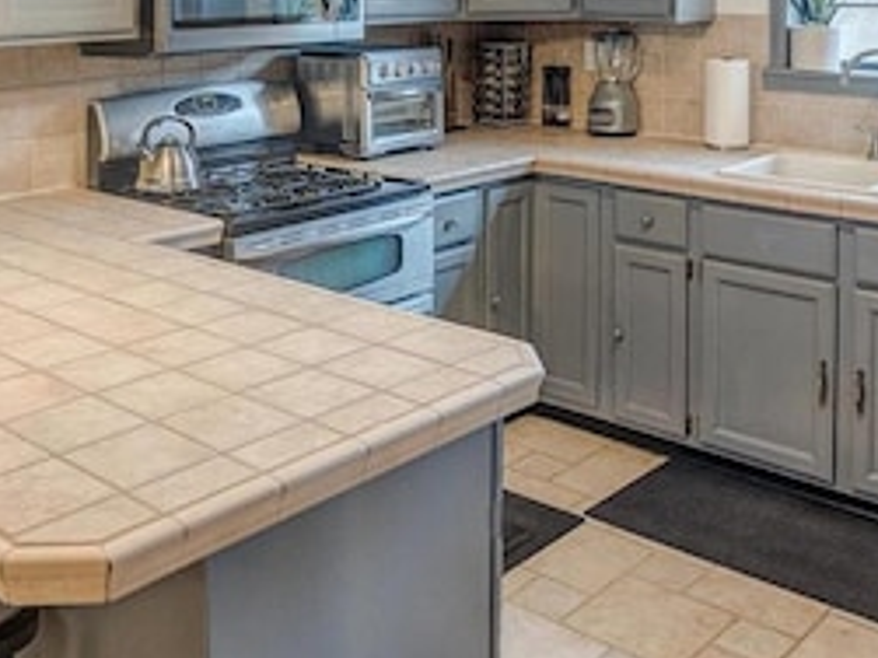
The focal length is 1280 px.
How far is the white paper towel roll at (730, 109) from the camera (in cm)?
432.0
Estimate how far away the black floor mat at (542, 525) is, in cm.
360.8
